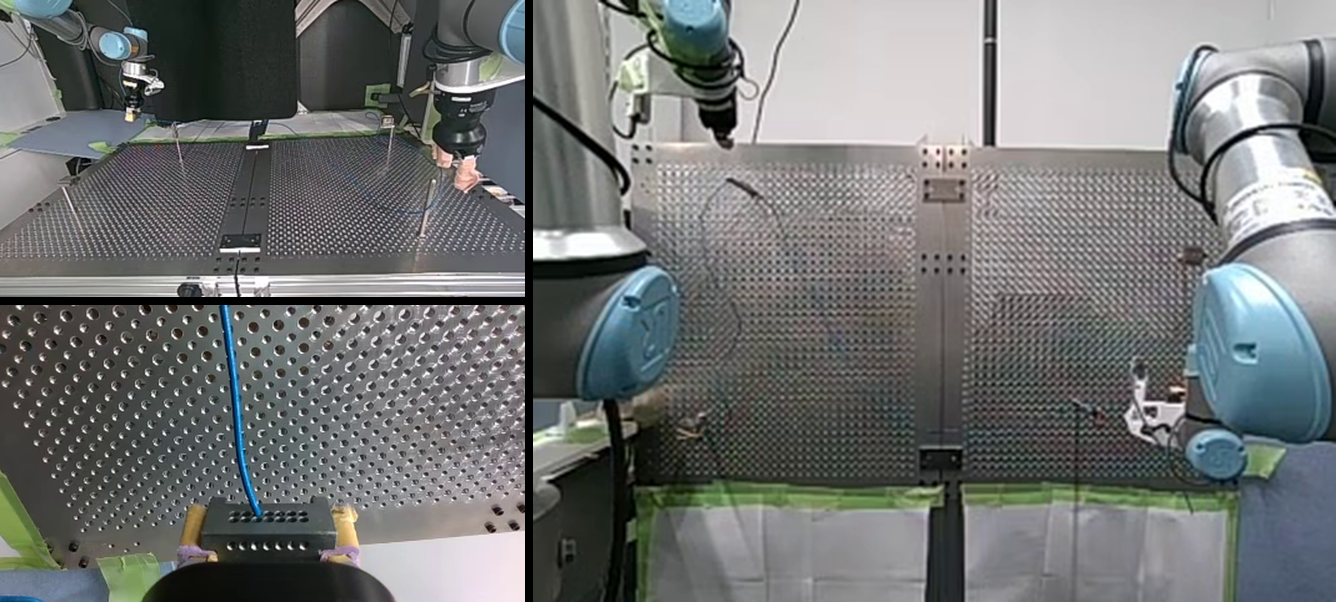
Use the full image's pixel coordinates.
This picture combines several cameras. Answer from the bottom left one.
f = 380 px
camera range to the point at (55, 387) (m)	0.323
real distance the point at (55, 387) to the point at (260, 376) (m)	0.174
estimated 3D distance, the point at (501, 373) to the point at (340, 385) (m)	0.151
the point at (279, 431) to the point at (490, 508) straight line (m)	0.277
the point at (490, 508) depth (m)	0.441
